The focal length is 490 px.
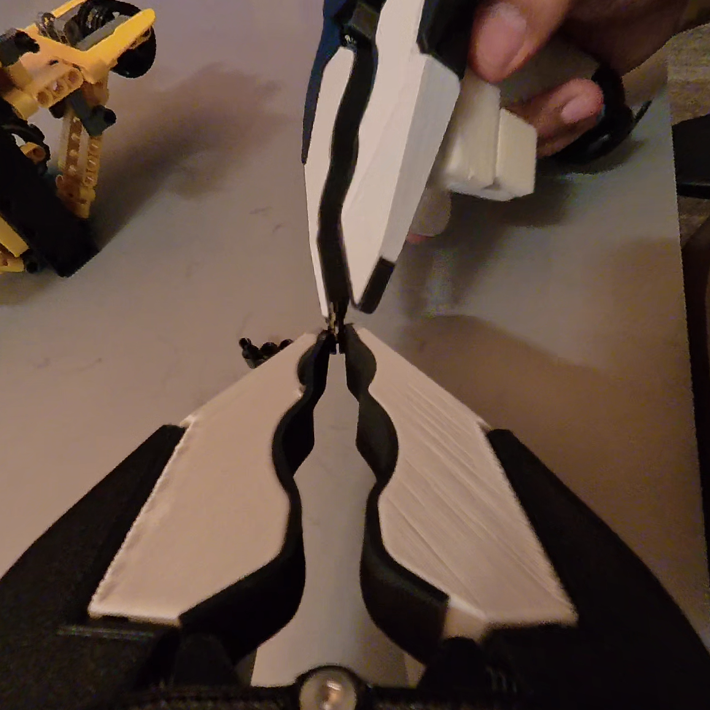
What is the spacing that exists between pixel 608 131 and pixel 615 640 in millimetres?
215

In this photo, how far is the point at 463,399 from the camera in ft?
0.638

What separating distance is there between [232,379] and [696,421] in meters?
0.179

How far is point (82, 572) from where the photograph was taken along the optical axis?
66 mm

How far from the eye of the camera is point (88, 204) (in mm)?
261

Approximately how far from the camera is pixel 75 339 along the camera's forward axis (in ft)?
0.756

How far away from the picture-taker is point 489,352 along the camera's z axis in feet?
0.671

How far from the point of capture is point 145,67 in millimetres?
254

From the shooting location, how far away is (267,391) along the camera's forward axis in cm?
10.6

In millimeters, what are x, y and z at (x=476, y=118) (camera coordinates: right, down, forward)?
(36, -69, 153)

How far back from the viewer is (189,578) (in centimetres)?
6.5

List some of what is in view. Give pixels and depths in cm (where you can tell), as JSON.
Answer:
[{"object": "tiny black pin", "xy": [335, 327]}, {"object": "grey table", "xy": [130, 402], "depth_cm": 20.9}]

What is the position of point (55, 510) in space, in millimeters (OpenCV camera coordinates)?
(-118, 62, 186)
